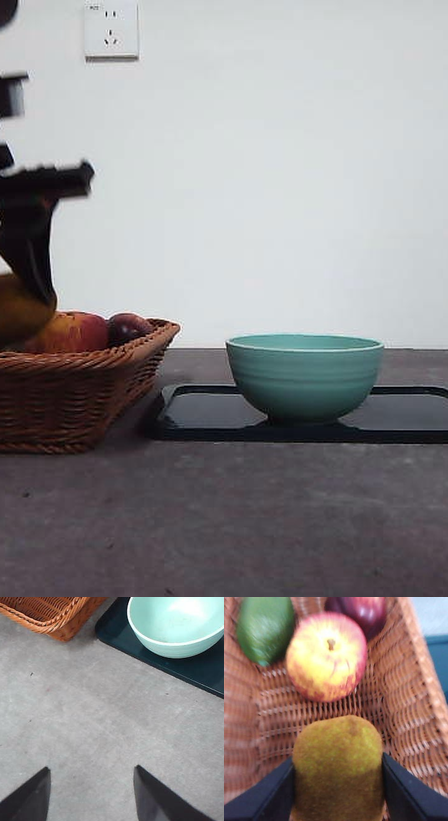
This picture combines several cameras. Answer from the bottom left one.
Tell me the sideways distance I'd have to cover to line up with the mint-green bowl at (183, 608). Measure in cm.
Looks like 12.2 centimeters right.
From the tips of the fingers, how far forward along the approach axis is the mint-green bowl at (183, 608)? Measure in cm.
28.4 centimeters more.
